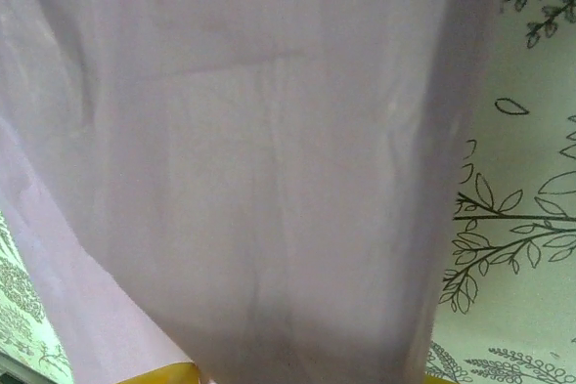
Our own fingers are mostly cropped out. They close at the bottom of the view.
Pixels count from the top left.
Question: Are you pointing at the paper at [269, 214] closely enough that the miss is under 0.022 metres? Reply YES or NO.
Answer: NO

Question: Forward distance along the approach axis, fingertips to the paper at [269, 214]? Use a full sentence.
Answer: The remaining forward travel before the fingers are even with the paper at [269, 214] is 2.0 centimetres.

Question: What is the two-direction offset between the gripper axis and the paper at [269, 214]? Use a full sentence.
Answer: To line the gripper up with the paper at [269, 214] in its own frame, it should move 0.2 centimetres left and 3.5 centimetres up.

